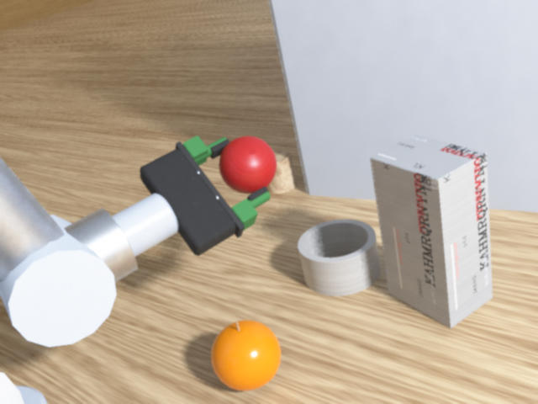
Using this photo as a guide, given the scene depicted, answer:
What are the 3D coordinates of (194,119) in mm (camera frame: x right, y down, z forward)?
(-172, -192, 1377)

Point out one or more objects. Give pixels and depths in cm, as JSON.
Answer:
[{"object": "box", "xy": [435, 226], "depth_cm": 55.6}]

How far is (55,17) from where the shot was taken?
3814 mm

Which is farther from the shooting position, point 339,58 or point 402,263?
point 339,58

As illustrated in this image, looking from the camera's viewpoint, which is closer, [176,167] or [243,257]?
[176,167]

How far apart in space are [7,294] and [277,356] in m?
0.25

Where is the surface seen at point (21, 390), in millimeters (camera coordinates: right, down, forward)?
(-251, 191, 602)

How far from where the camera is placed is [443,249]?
1.837ft

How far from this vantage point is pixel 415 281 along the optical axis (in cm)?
61.9

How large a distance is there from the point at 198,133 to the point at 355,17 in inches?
23.79

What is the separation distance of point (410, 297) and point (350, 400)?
5.66 inches

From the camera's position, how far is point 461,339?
23.11 inches

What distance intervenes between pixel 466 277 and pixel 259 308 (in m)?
0.24

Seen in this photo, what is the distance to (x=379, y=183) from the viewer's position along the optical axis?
60.0cm

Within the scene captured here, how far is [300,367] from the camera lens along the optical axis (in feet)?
1.97

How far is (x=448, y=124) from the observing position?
0.75 metres

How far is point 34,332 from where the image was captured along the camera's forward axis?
0.50m

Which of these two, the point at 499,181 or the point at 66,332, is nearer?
the point at 66,332
